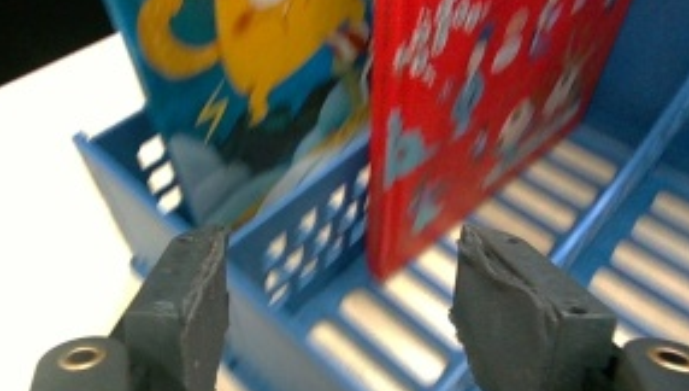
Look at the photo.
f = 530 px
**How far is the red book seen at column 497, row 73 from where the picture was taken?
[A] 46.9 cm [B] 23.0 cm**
[B] 23.0 cm

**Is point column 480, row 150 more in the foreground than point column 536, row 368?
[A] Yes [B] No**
[B] No

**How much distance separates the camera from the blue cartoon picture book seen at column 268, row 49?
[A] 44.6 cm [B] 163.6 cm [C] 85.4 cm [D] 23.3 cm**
[D] 23.3 cm

